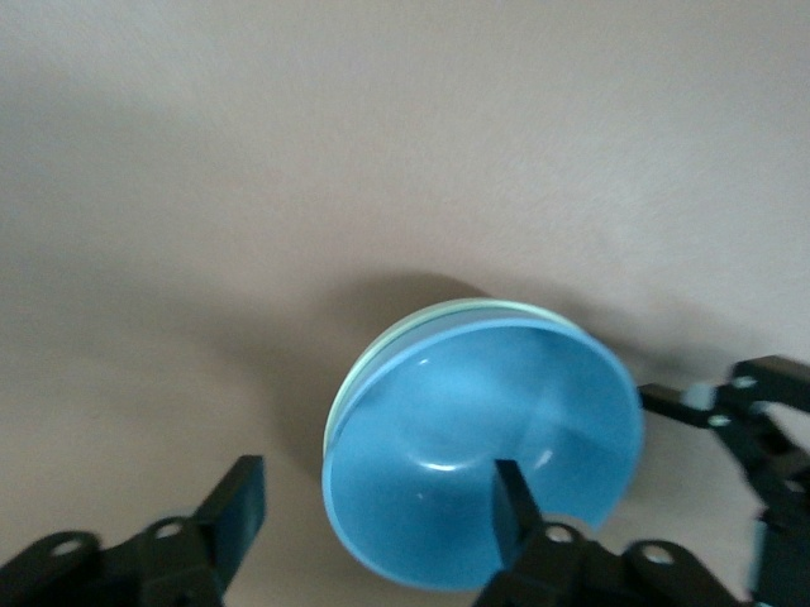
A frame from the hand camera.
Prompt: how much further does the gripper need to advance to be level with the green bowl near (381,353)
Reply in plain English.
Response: Estimated 13 mm.

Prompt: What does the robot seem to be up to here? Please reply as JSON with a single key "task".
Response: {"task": "handling or stacking bowls"}

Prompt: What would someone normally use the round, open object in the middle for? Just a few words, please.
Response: Holding or serving food

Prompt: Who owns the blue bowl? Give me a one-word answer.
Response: Unknown

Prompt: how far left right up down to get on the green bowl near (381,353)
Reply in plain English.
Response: 1 mm to the right and 46 mm up should do it.

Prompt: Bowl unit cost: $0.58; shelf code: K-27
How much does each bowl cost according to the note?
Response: Each bowl costs $0.58.

